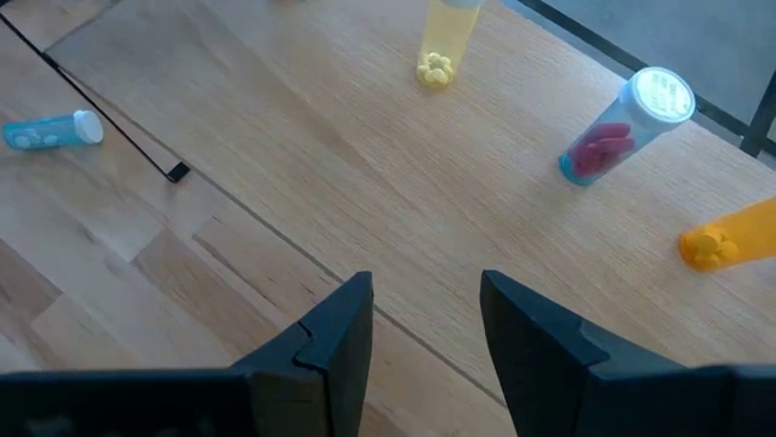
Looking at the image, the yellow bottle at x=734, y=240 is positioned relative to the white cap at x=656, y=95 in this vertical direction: down.
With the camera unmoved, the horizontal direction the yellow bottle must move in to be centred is left.
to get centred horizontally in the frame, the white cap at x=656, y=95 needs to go left.
